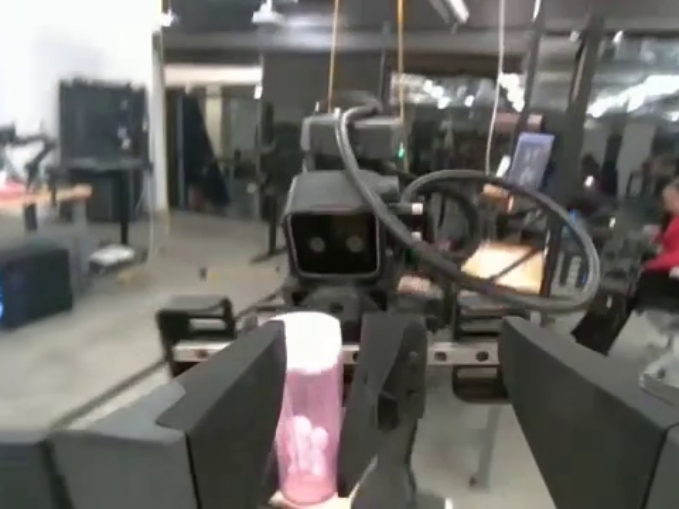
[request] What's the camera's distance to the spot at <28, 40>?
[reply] 3.78 meters.
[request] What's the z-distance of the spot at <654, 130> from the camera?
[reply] 3.70 meters.
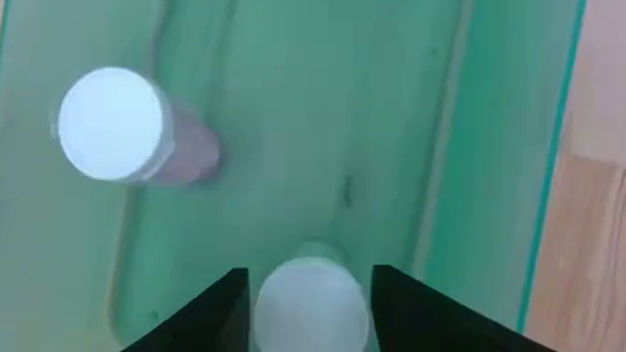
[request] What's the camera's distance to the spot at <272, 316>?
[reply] 0.09 meters.
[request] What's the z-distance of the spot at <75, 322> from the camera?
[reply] 0.16 meters.
